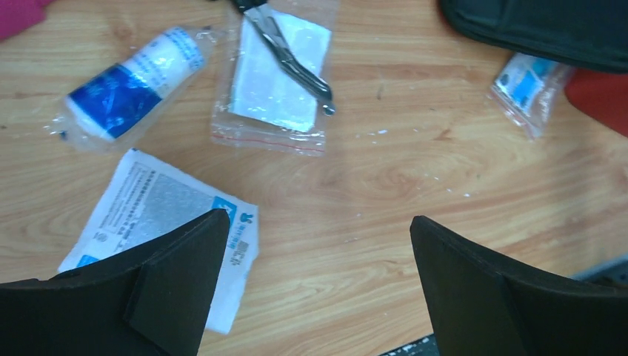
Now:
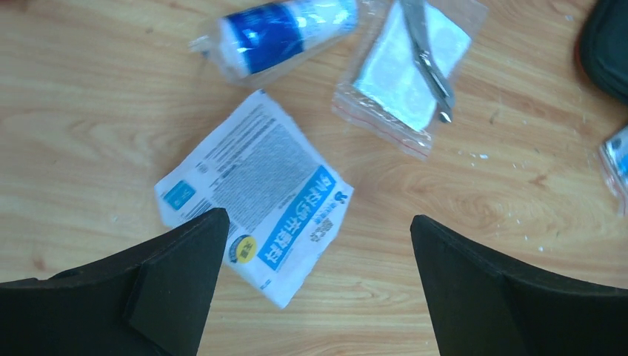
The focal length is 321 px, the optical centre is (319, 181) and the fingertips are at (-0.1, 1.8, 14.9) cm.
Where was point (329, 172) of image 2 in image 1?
[226, 200]
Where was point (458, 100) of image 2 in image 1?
[338, 90]
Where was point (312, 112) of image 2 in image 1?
[197, 148]
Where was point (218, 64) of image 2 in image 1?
[82, 137]
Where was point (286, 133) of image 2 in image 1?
[171, 179]
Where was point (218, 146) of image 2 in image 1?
[109, 212]
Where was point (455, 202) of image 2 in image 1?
[369, 181]
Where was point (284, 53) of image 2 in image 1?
[140, 109]
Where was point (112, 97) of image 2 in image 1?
out of view
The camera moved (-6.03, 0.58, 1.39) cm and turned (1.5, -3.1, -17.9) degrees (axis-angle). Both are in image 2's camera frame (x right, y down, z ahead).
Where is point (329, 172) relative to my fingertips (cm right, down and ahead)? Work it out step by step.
In image 1: (226, 200)
Lens distortion: small
With the camera's turn undone = (226, 200) rotated by (-1.5, 3.1, 17.9) degrees = (242, 182)
Shift in x = 242 - 329 = -87 px
Pixels from centre = 242 - 319 = -77 px
Depth = (focal length * move right - pixels from centre * move ahead) / shift = (321 * (-6.03) - (-77) * 1.39) / (-87) = (-1935.63 - (-107.03)) / (-87) = -1828.6 / (-87) = 21.0 cm
Right of the camera = (x - centre x) * depth / focal length = (329 - 319) * 21.0 / 321 = 0.7 cm
Down from the camera = (y - centre y) * depth / focal length = (172 - 181) * 21.0 / 321 = -0.6 cm
Offset = (right, down, depth) - fingertips = (0.7, -0.6, 21.0) - (-0.1, 1.8, 14.9) = (0.8, -2.4, 6.1) cm
If I closed now, would that point be between the fingertips? no
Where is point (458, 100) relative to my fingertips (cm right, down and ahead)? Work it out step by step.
In image 1: (338, 90)
Lens distortion: small
With the camera's turn undone = (338, 90) rotated by (-1.5, 3.1, 17.9) degrees = (381, 111)
Shift in x = 381 - 458 = -77 px
Pixels from centre = 381 - 319 = 62 px
Depth = (focal length * move right - pixels from centre * move ahead) / shift = (321 * (-6.03) - 62 * 1.39) / (-77) = (-1935.63 - 86.18) / (-77) = -2021.81 / (-77) = 26.3 cm
Right of the camera = (x - centre x) * depth / focal length = (458 - 319) * 26.3 / 321 = 11.4 cm
Down from the camera = (y - centre y) * depth / focal length = (100 - 181) * 26.3 / 321 = -6.6 cm
Offset = (right, down, depth) - fingertips = (11.4, -6.6, 26.3) - (-0.1, 1.8, 14.9) = (11.5, -8.4, 11.4) cm
If I closed now, would that point be between the fingertips? no
